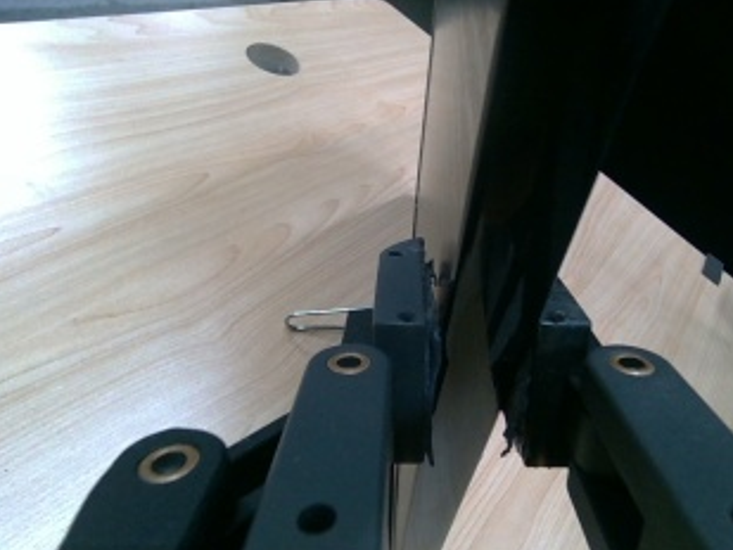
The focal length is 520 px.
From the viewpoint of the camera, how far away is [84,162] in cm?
32.9

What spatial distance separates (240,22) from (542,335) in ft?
1.682

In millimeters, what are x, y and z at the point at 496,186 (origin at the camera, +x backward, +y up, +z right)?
(-66, 12, 17)

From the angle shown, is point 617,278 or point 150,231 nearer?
point 150,231

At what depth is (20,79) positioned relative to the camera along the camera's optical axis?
355 mm

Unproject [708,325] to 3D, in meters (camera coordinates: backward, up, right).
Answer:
(-0.448, -0.047, 0.314)

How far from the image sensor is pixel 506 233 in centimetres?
6.9

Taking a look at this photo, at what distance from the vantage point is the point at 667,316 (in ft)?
1.427

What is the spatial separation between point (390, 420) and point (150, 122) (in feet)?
1.190

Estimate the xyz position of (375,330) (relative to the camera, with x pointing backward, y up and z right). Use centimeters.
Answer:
(-8.2, -0.9, 0.2)

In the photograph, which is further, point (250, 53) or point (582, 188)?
point (250, 53)

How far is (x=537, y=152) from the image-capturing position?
0.062 meters

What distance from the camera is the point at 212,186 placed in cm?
35.2

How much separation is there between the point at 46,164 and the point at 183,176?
0.076 m

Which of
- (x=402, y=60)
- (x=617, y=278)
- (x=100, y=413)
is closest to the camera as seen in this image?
(x=100, y=413)

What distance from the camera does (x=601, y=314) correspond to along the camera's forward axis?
406mm

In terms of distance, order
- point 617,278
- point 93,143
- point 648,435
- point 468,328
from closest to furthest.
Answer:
point 648,435 < point 468,328 < point 93,143 < point 617,278

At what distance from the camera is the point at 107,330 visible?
0.267 metres

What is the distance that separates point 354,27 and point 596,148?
581mm

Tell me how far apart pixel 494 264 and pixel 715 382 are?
433 mm

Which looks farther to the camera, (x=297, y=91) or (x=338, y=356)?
(x=297, y=91)

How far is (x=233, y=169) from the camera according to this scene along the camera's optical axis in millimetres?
370

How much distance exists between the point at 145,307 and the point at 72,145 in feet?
0.424
